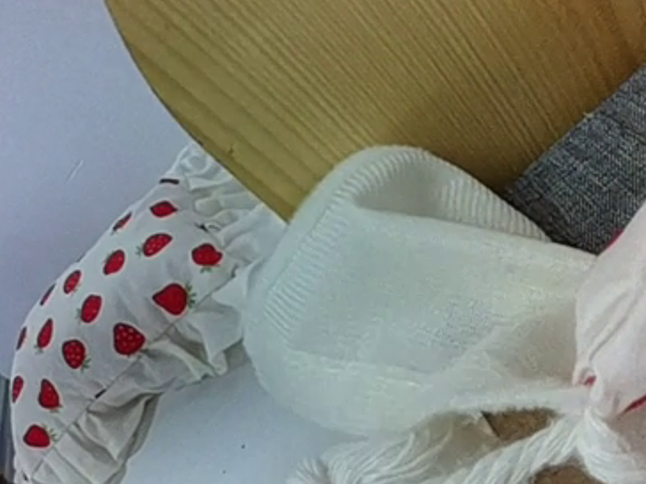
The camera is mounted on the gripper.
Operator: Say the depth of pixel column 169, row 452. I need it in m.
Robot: 0.298 m
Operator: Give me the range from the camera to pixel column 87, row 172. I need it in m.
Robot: 0.419 m
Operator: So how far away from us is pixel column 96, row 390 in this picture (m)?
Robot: 0.310 m
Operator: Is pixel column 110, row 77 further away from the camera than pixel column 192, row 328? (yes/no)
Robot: yes
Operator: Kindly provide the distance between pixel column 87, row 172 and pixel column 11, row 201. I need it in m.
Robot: 0.064 m
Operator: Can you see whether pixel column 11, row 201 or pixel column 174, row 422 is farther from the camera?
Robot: pixel column 11, row 201
